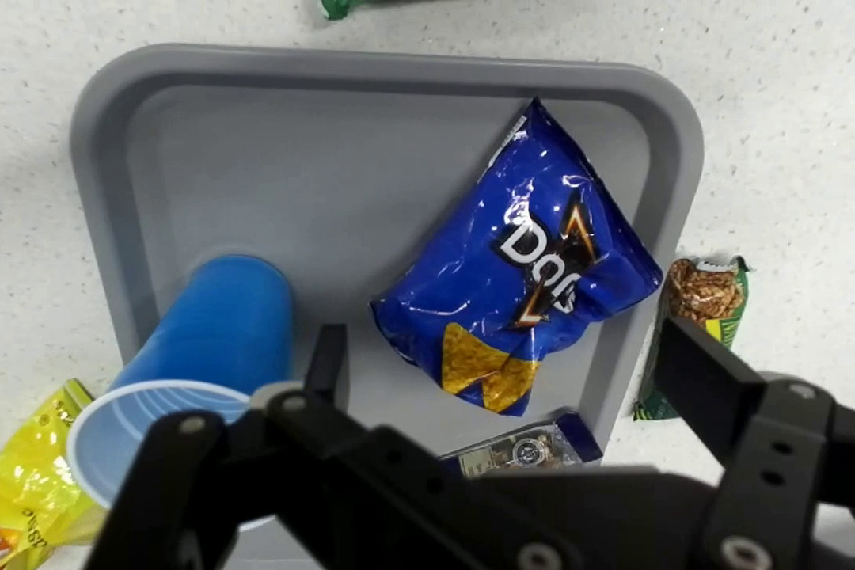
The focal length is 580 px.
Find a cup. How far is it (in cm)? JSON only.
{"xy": [231, 324], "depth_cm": 25.2}
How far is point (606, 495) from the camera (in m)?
0.089
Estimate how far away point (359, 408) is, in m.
0.382
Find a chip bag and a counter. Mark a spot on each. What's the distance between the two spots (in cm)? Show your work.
Chip bag: at (484, 253), depth ≈ 27.6 cm
Counter: at (793, 119), depth ≈ 29.3 cm
Difference in the image plane ≈ 17.3 cm
Depth difference = 29.3 - 27.6 = 1.7 cm
Straight-line distance = √(difference in the image plane² + depth difference²) = √(17.3² + 1.7²) = 17.4 cm
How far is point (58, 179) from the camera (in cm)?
29.2
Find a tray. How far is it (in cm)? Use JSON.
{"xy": [342, 174], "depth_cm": 29.6}
